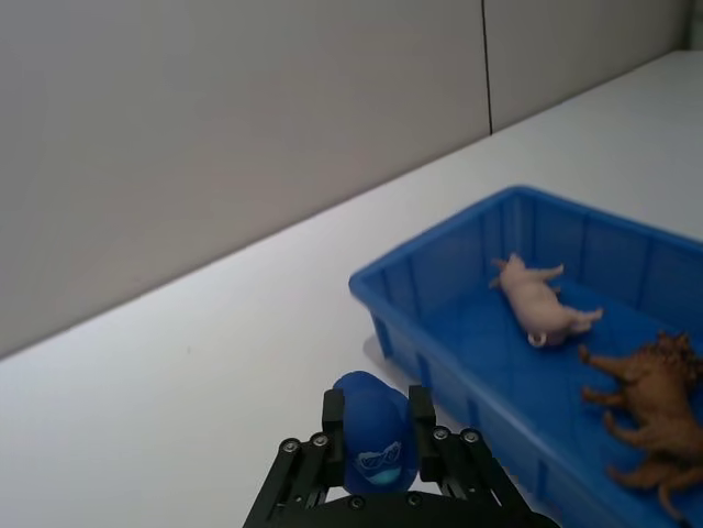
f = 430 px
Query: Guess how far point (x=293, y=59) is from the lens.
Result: about 48.1 cm
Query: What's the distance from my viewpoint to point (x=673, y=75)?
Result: about 67.1 cm
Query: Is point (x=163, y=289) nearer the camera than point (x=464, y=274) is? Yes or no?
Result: no
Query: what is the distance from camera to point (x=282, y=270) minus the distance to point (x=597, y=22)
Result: about -20.1 cm
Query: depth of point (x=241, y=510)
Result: about 26.0 cm
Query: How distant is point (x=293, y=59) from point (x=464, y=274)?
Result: about 30.7 cm
